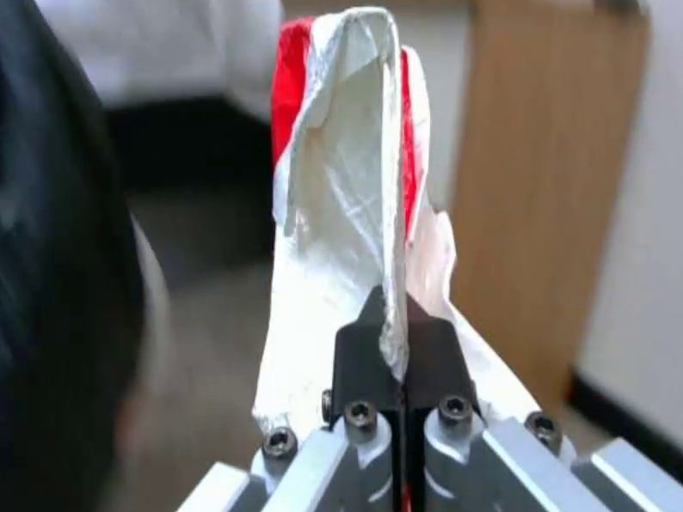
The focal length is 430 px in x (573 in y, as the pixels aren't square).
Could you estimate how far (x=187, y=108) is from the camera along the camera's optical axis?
634mm

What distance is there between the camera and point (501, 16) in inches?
14.01

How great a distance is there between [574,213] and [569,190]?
1.21 inches

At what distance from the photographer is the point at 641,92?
512mm

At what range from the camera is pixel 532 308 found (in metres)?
0.502

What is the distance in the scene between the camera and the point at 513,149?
411 millimetres

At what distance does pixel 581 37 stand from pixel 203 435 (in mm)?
584

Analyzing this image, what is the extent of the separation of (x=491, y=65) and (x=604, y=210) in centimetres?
28.2

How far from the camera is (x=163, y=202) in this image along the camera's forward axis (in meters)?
0.733

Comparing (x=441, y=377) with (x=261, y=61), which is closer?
(x=441, y=377)

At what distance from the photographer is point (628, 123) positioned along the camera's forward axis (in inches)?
20.22

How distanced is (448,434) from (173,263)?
30.84 inches

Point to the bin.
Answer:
(31, 303)

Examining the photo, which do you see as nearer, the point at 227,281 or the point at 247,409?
the point at 247,409

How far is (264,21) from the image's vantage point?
24.56 inches

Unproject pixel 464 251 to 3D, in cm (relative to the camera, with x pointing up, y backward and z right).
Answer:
(0.3, -41.0, 12.0)

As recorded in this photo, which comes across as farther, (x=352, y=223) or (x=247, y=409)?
(x=247, y=409)

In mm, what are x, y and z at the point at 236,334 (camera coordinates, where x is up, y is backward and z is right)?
(-110, -793, -192)
